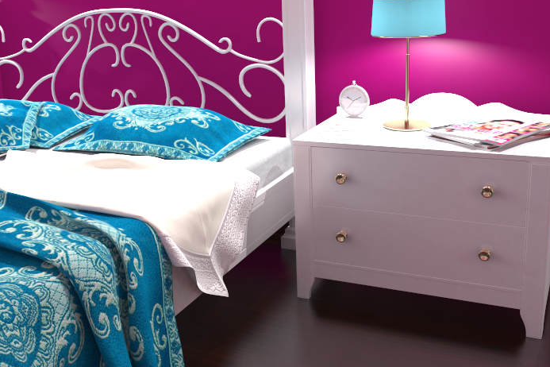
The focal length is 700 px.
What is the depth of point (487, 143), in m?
2.088
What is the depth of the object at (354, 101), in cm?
236.1
